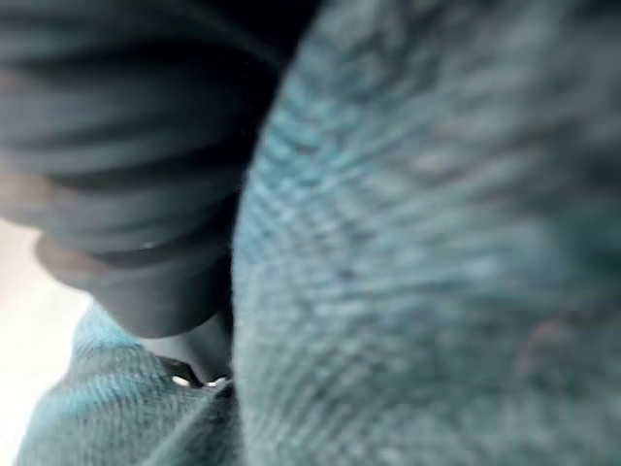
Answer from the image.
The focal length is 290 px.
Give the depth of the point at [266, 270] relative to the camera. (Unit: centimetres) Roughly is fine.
6 centimetres.
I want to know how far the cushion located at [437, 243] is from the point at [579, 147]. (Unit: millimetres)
23 millimetres.
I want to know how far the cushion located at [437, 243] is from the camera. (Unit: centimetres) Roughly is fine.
5 centimetres.
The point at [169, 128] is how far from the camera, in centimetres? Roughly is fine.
4 centimetres.
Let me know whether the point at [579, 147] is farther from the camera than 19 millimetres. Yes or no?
Yes.
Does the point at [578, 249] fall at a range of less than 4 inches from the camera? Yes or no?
Yes.
